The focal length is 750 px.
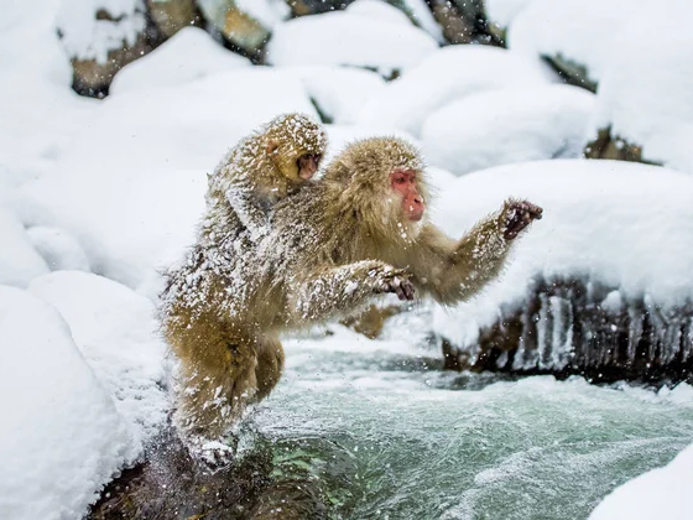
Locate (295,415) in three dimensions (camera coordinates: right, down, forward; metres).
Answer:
(-0.26, 0.77, 3.76)

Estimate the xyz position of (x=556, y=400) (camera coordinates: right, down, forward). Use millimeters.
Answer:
(1135, 760, 4071)

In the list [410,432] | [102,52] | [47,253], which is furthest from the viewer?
[102,52]

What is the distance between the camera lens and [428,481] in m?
2.94

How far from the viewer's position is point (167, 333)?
3107mm

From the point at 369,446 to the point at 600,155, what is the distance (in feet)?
11.2

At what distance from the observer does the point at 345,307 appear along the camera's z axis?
2.81 metres

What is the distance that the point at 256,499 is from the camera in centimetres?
274

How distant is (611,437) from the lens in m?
3.34

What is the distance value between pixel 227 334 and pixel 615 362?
8.24 ft

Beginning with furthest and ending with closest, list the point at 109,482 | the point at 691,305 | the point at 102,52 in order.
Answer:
the point at 102,52 > the point at 691,305 > the point at 109,482

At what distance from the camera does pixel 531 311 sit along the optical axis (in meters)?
4.67

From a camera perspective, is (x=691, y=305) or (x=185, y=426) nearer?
(x=185, y=426)

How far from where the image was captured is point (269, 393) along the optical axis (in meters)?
3.40

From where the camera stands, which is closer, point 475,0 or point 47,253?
point 47,253

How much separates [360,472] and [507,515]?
0.67 metres

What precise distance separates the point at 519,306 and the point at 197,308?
233 centimetres

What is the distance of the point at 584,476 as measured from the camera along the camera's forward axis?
289cm

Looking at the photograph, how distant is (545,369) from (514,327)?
32cm

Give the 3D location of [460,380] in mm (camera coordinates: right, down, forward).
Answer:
(711, 749, 4677)

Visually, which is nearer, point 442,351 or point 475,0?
point 442,351

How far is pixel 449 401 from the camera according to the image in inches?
163

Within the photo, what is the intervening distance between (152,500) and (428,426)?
1.41 meters
